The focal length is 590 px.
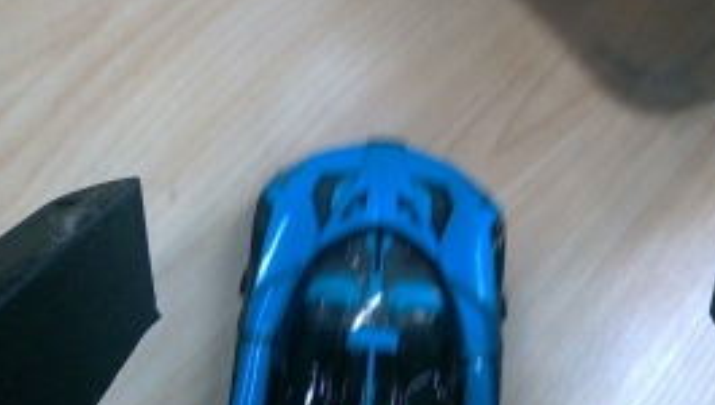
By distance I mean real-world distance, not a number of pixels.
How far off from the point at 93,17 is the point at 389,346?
0.162 meters

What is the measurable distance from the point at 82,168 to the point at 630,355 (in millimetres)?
175

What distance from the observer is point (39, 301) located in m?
0.068

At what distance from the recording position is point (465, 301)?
0.142 meters

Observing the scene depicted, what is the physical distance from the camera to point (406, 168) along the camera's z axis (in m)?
0.163

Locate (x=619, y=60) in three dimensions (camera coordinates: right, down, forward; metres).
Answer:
(0.095, -0.051, 0.207)

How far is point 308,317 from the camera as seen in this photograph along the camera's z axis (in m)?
0.140

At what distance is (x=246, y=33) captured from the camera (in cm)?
20.9

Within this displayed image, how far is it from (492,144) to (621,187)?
44 millimetres

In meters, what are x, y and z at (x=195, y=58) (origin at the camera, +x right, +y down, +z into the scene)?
(-0.056, -0.050, 0.205)

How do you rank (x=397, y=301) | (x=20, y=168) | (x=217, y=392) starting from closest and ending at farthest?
(x=397, y=301) < (x=217, y=392) < (x=20, y=168)

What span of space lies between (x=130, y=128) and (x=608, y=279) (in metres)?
0.158

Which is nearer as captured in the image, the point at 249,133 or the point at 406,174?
the point at 406,174

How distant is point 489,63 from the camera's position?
0.674ft

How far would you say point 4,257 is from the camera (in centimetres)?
7.0

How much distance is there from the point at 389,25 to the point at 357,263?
10.4cm

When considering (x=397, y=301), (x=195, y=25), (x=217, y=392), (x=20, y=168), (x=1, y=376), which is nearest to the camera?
(x=1, y=376)

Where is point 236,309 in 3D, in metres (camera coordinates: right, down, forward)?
(-0.035, 0.030, 0.170)

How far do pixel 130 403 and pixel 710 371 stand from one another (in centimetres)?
16.2

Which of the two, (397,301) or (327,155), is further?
(327,155)

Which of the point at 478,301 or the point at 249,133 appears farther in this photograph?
the point at 249,133

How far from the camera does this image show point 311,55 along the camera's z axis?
20.6cm

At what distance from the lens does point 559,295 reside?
0.568ft
